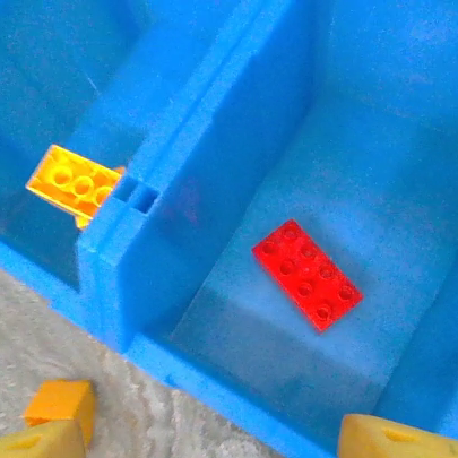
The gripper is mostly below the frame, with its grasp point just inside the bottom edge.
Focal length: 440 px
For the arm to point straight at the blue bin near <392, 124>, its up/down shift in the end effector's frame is 3.6 cm up.
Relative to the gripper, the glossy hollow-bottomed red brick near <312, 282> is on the right.
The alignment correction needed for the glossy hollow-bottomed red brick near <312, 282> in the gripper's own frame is 6.0 cm to the right and 4.2 cm down.
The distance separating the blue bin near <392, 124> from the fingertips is 27.0 cm.
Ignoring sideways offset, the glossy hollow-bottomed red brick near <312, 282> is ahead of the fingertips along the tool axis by 15.8 cm.
